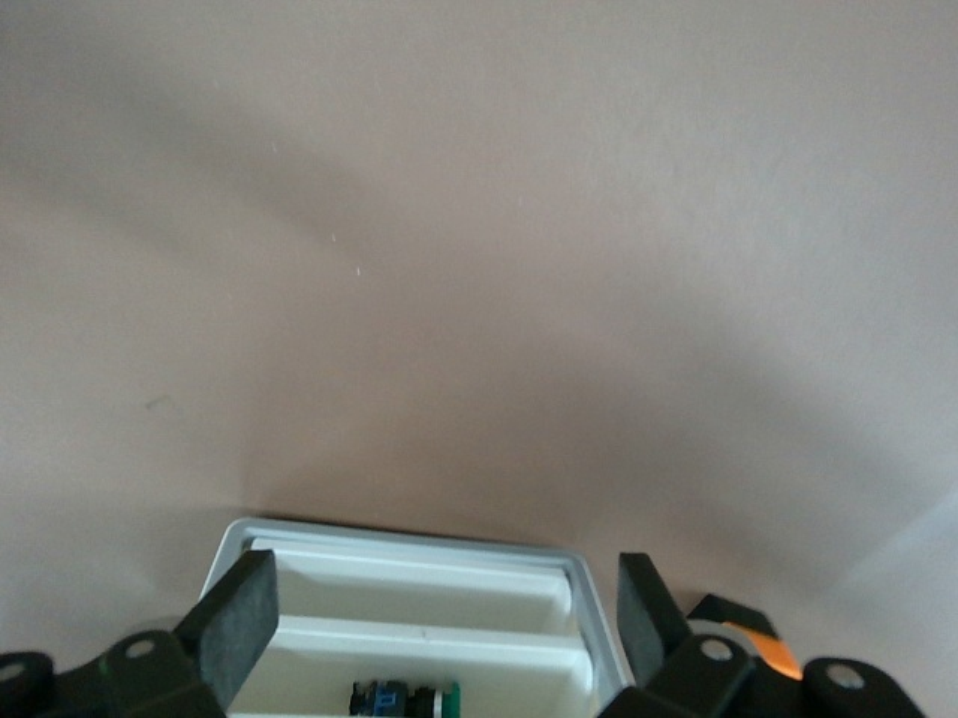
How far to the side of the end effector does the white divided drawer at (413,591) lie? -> left 4.7 centimeters
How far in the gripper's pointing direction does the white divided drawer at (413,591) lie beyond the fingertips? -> ~29.5 centimeters
